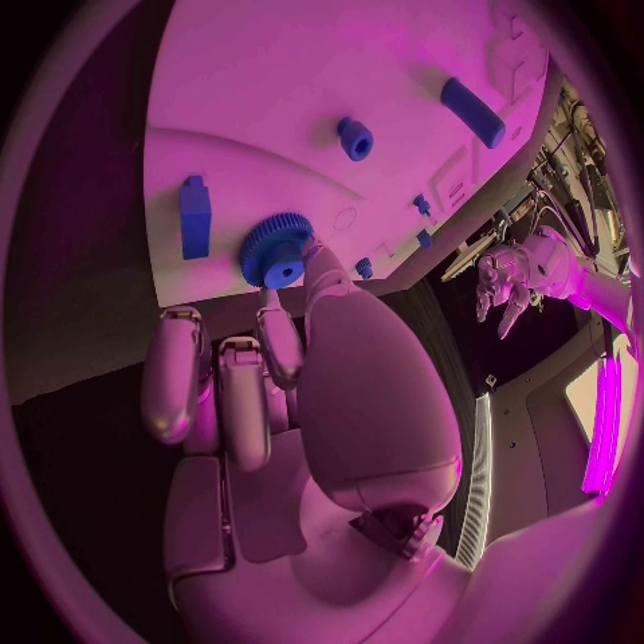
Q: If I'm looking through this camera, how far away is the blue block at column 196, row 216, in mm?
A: ~57mm.
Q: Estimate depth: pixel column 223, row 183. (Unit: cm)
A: ~7.5cm.
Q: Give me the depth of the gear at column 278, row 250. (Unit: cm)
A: ~11.7cm.
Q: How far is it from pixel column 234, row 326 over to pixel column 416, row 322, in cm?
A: ~149.4cm.
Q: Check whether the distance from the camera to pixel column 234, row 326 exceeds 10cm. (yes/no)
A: Yes.
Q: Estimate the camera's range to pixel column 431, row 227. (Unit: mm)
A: ~260mm.
